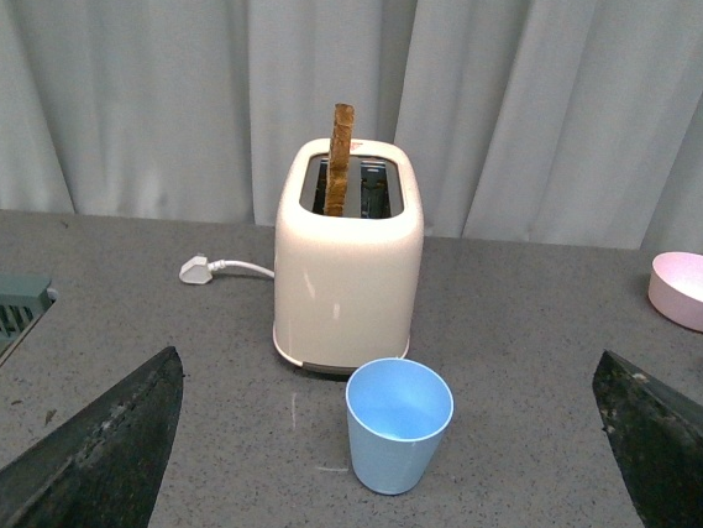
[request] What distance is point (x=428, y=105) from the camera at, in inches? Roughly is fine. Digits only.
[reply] 25
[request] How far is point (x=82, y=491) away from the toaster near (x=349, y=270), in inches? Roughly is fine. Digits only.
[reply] 14
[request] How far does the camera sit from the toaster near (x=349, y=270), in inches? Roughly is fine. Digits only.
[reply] 16
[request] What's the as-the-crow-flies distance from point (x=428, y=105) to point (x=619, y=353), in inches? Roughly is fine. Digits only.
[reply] 14
